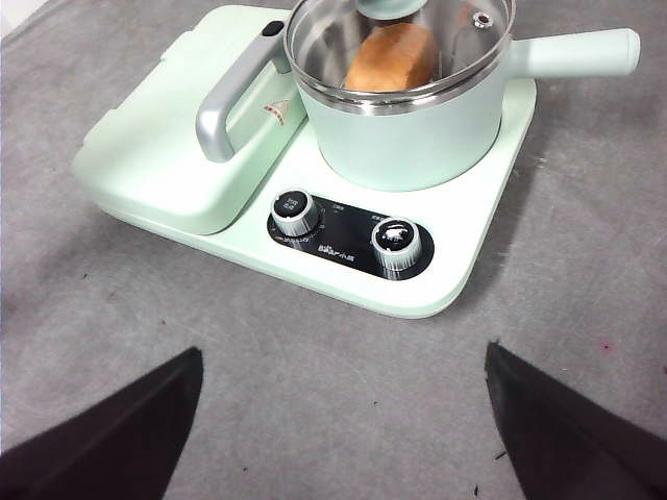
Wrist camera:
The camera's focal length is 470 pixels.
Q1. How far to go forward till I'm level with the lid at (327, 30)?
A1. 27.7 cm

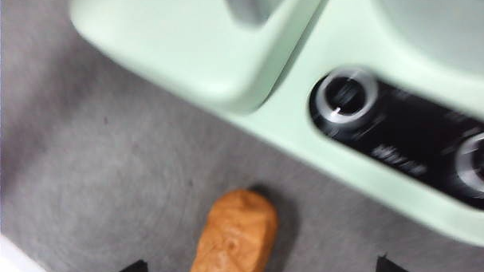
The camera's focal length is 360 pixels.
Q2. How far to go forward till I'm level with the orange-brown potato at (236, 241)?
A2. 11.3 cm

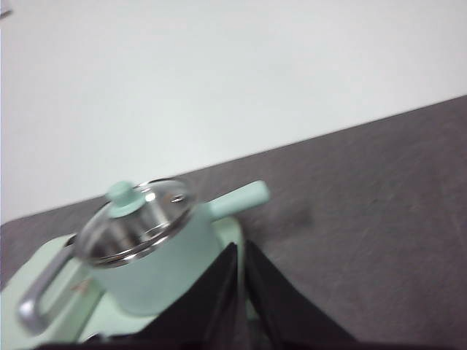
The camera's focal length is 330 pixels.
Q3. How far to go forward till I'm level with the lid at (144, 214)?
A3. 23.6 cm

